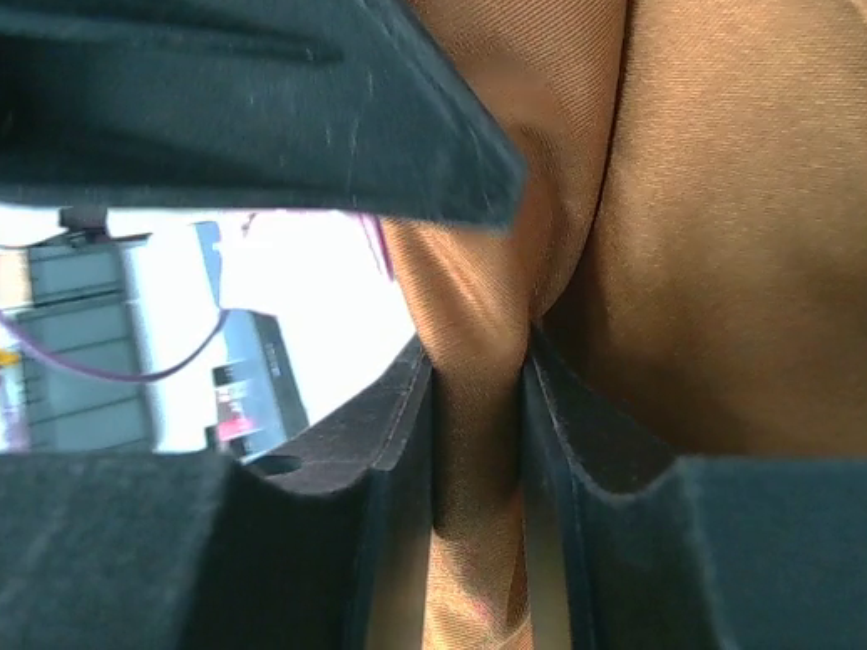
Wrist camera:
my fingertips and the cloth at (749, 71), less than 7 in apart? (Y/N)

Y

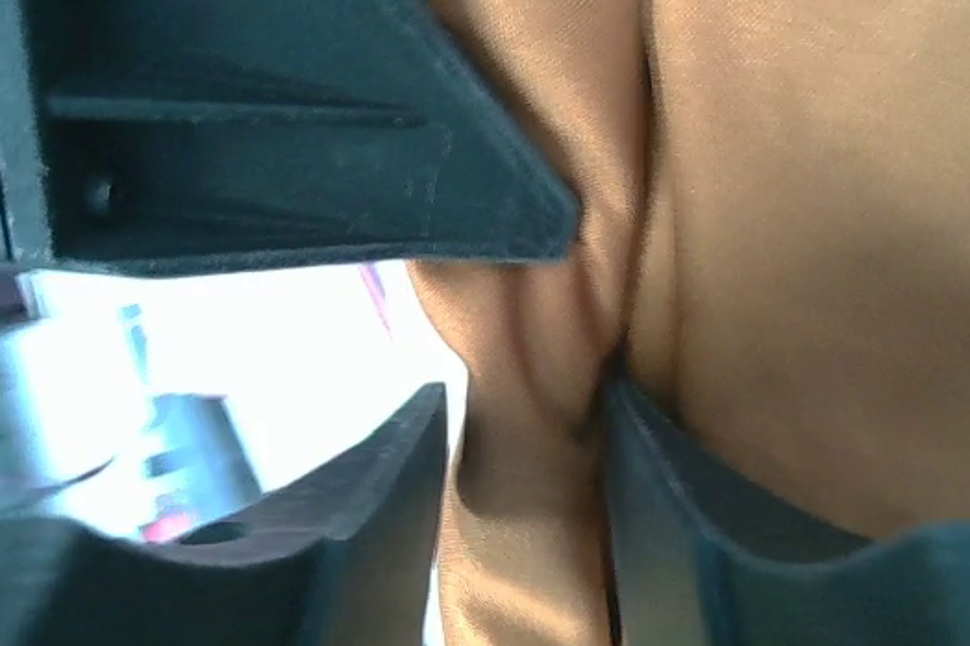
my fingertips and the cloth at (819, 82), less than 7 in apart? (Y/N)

Y

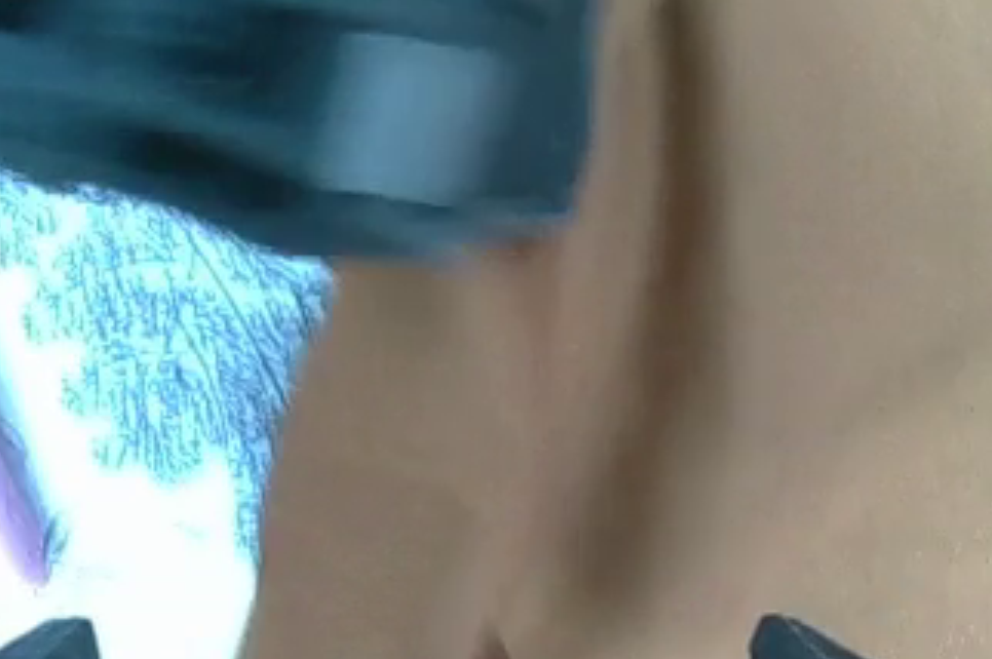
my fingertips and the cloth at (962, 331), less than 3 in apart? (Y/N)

N

